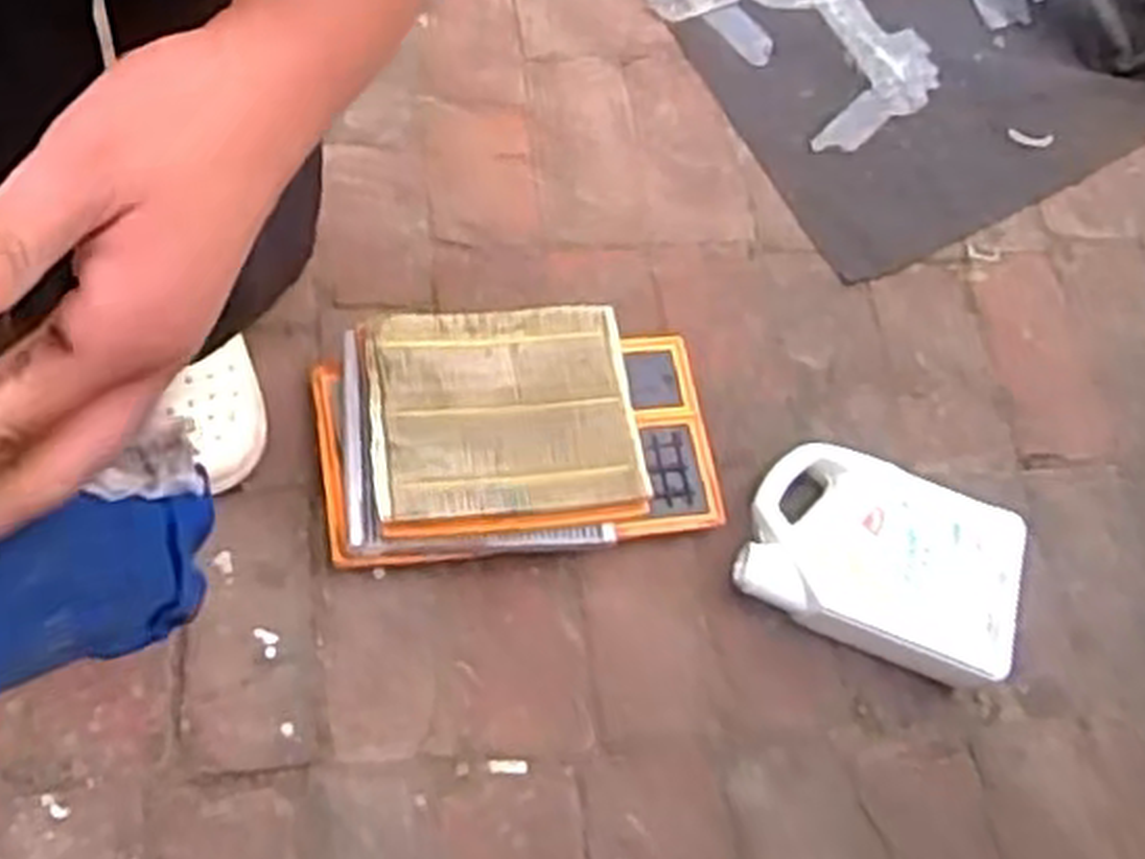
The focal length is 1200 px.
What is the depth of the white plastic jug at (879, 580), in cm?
109.9
